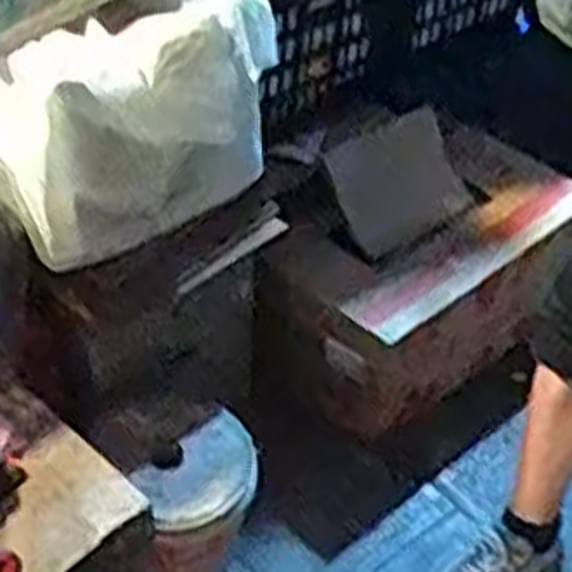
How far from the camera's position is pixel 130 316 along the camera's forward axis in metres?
1.56

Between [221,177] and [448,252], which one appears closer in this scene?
[221,177]

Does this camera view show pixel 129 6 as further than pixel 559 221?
No

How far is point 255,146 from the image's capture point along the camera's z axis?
1497mm

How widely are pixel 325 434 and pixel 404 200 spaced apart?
1.369ft

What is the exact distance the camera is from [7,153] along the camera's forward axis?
136.3 centimetres

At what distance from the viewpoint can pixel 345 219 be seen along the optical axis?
1965mm

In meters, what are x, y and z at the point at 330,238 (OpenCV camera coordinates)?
(0.069, -0.076, 1.972)

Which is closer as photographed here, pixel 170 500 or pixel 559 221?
pixel 170 500

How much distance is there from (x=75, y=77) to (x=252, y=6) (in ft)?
0.70

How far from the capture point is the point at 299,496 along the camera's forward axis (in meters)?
1.83

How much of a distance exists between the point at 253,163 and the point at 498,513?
2.043 feet

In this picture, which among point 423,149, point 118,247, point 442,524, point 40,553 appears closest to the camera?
point 40,553

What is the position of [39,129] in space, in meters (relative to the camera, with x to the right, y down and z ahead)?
(-0.272, -0.173, 1.331)

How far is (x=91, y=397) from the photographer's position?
5.296 feet

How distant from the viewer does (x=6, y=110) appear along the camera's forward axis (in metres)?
1.33

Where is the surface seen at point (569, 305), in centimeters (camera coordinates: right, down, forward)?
(35.1, 2.6, 156.5)

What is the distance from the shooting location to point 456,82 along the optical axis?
84.20 inches

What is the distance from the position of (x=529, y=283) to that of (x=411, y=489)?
14.10 inches

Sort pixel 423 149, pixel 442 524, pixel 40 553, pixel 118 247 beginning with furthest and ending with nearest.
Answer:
pixel 423 149 > pixel 442 524 > pixel 118 247 > pixel 40 553

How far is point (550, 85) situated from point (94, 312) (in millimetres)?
1056

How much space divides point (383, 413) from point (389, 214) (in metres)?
0.34

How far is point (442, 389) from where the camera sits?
74.11 inches
